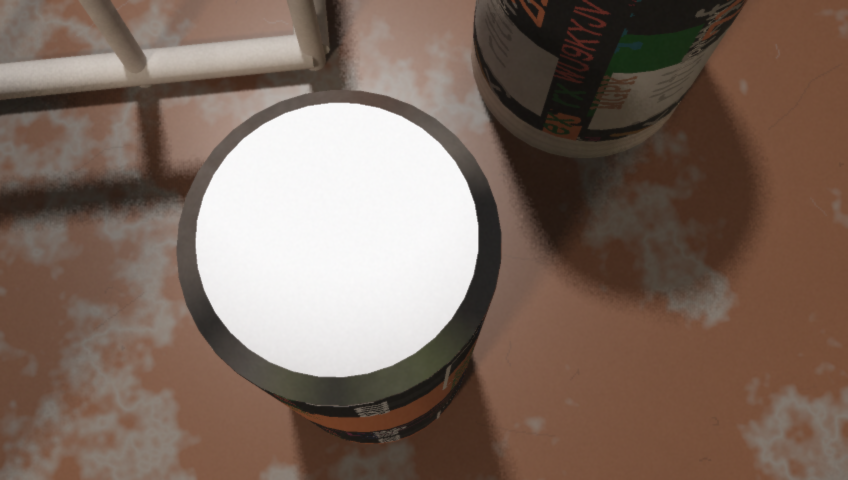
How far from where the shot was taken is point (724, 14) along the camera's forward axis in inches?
8.94

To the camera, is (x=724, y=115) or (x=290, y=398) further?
(x=724, y=115)

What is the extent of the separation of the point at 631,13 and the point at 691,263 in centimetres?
10.6

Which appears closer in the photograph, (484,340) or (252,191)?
(252,191)

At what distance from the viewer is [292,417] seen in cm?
28.8

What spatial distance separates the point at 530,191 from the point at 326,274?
152 mm

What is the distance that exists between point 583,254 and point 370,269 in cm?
14.9

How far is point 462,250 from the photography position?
0.16m

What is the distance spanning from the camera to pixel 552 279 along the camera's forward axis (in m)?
0.30

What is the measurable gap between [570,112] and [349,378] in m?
0.14

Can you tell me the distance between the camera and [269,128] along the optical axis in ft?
0.55

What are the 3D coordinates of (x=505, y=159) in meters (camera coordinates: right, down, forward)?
(0.024, -0.024, 0.307)

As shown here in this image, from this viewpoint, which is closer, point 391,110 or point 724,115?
point 391,110

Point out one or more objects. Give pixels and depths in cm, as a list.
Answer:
- can (343,260): 16.2 cm

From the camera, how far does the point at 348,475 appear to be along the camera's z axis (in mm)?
284

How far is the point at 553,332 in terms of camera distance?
0.965ft

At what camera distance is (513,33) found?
25.2 cm

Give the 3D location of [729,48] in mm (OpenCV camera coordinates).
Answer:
(94, -59, 316)
